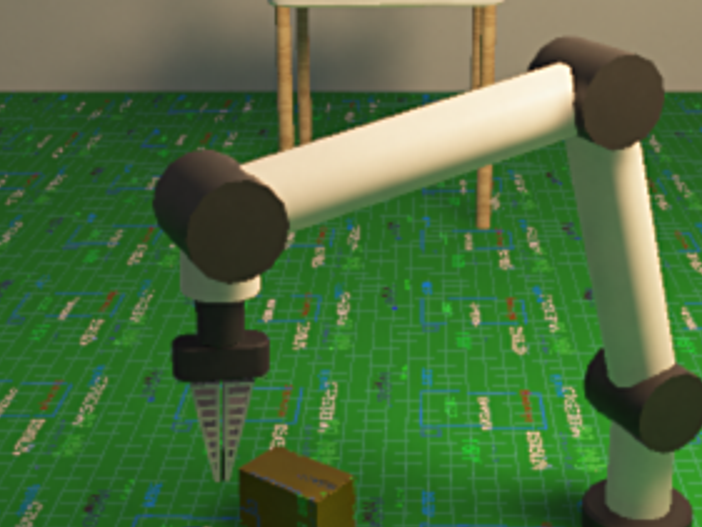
- the spot at pixel <510, 96> depth (from camera) (feet): 3.9
- the box located at <298, 500> depth (from camera) (feet): 4.6
- the spot at pixel <118, 198> depth (from camera) (feet): 8.6
